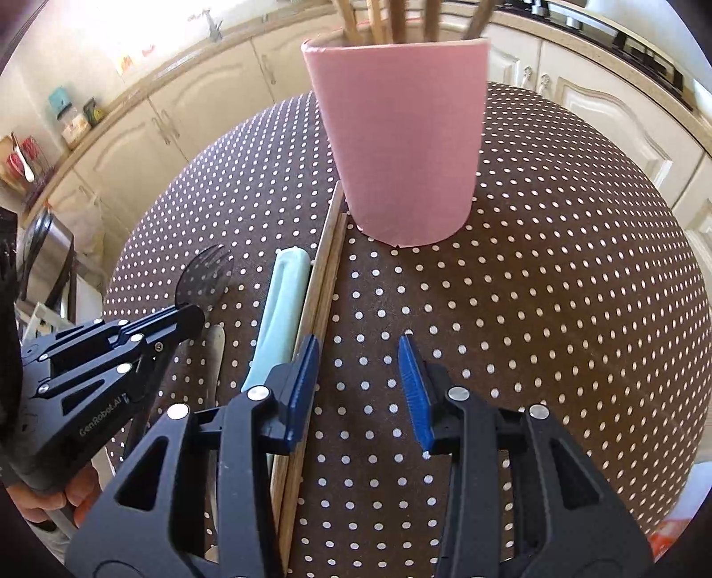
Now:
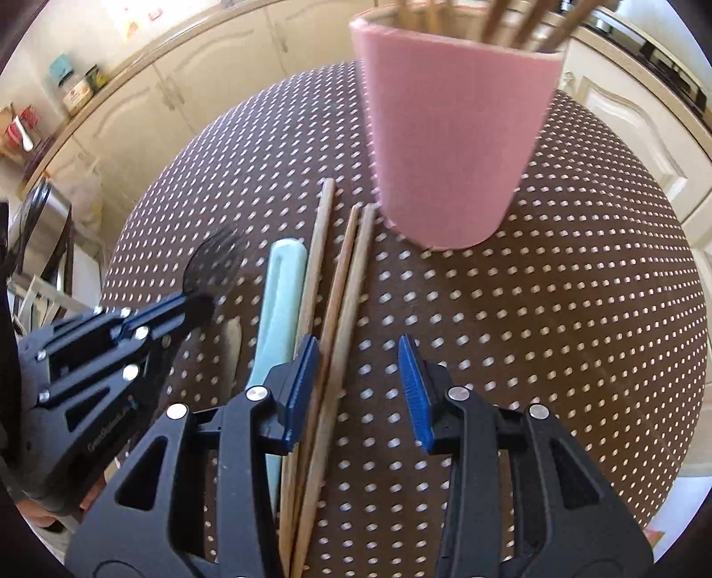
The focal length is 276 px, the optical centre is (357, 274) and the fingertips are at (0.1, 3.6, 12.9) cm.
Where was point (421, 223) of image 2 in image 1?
[384, 221]
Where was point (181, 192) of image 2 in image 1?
[174, 216]
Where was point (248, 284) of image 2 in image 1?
[232, 292]
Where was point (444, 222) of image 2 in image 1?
[404, 217]
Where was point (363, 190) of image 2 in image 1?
[335, 200]
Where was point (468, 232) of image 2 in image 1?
[431, 227]
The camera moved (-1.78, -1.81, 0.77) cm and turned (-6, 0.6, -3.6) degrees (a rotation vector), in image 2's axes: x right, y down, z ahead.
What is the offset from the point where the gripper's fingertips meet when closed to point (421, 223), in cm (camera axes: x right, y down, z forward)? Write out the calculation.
Match in image 1: (384, 221)
Lens distortion: small
With the camera's turn undone = (384, 221) rotated by (6, -0.6, 3.6) degrees = (386, 192)
Parallax in x = 386 − 421 = -35 px
Pixels from centre = 386 − 357 = 29 px
Depth = (focal length × move right − pixels from centre × move ahead) / parallax = (276 × (-1.78) − 29 × 0.77) / (-35) = (-491.28 − 22.33) / (-35) = -513.61 / (-35) = 14.7 cm
Right of the camera = (x − centre x) × depth / focal length = (421 − 357) × 14.7 / 276 = 3.4 cm
Down from the camera = (y − centre y) × depth / focal length = (223 − 274) × 14.7 / 276 = -2.7 cm
Offset = (right, down, depth) − fingertips = (3.4, -2.7, 14.7) − (0.1, 3.6, 12.9) = (3.3, -6.3, 1.8) cm
If I closed now, would that point be between the fingertips? no
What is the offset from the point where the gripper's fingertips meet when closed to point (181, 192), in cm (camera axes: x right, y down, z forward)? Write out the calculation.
Match in image 1: (174, 216)
Lens distortion: large, but it mostly cancels out here
With the camera's turn undone = (174, 216) rotated by (6, -0.6, 3.6) degrees = (169, 172)
Parallax in y = 172 − 192 = -20 px
Pixels from centre = 172 − 274 = -102 px
Depth = (focal length × move down − pixels from centre × move ahead) / parallax = (276 × (-1.81) − (-102) × 0.77) / (-20) = (-499.56 − (-78.54)) / (-20) = -421.02 / (-20) = 21.1 cm
Right of the camera ≈ -16.5 cm
Down from the camera ≈ -7.6 cm
Offset = (right, down, depth) − fingertips = (-16.5, -7.6, 21.1) − (0.1, 3.6, 12.9) = (-16.6, -11.2, 8.2) cm
If I closed now, would that point be between the fingertips? no
